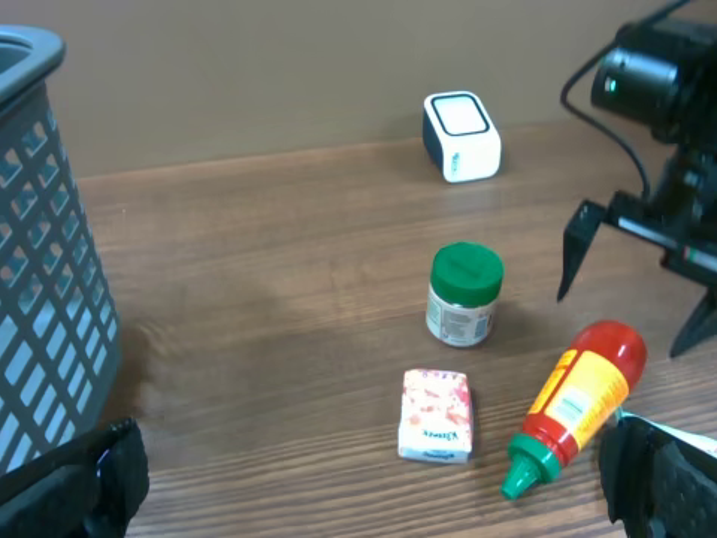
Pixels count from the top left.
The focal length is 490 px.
Q1. Which is more close to camera, the surface at (502, 105) or the surface at (689, 417)?
A1. The surface at (689, 417), I think.

Q2. Of the two, the surface at (327, 90) and the surface at (187, 320), which is closest to the camera?
A2. The surface at (187, 320) is closest.

Q3. What is the distance between the camera and the surface at (230, 91)?
A3. Roughly 71.0 centimetres from the viewpoint.

Q4. Camera-to-surface at (242, 426) range?
A4. 42.1 centimetres.

Q5. Please report the distance between the lens and the surface at (541, 250).
A5. About 58.3 centimetres from the camera.

